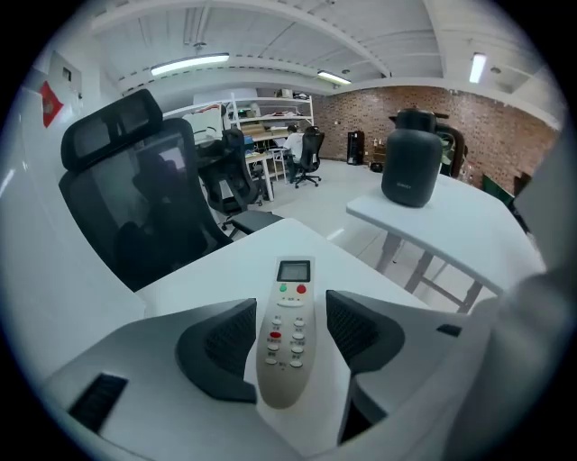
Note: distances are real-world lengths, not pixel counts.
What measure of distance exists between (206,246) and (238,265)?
15.44 inches

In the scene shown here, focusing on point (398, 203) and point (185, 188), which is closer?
point (398, 203)

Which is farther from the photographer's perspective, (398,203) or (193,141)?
(193,141)

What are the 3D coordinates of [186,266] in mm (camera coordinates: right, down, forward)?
(-154, 58, 167)

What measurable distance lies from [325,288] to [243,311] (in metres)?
0.088

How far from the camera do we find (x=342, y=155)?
4588 mm

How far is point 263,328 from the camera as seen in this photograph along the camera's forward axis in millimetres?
93

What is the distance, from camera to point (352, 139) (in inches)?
150.42

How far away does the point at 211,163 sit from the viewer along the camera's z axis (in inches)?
38.25

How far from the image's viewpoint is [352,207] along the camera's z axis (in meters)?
0.283

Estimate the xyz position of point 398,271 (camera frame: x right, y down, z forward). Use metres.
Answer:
(0.980, 0.399, 1.005)

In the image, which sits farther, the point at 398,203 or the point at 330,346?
the point at 398,203

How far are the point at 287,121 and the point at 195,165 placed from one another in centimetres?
355.3

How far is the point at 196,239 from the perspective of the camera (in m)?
0.436

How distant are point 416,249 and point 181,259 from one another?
1.924 m

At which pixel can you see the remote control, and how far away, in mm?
[286, 338], 77 mm

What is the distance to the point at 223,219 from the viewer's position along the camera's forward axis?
1.774 meters

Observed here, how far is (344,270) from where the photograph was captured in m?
0.144
